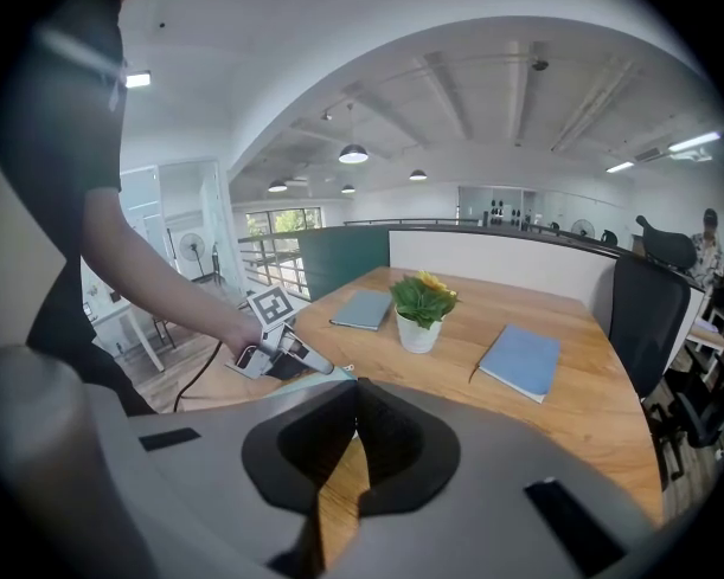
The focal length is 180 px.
Please tell me the depth of point (523, 259) as seen from the camera.
(a) 596 mm
(b) 165 mm
(c) 314 mm

a

How far is point (267, 270) from me, looking through this camera?
(a) 5998 mm
(b) 2838 mm
(c) 635 mm
(d) 1343 mm

b

What's the spatial distance between point (267, 270) and point (213, 370)?
(a) 1005 mm
(b) 2013 mm
(c) 2848 mm
(d) 1422 mm

c

What's the depth to point (377, 314)?
(a) 533 mm
(b) 275 mm

a

What's the depth to point (314, 410)?
(a) 117 mm
(b) 38 mm
(c) 67 mm

c

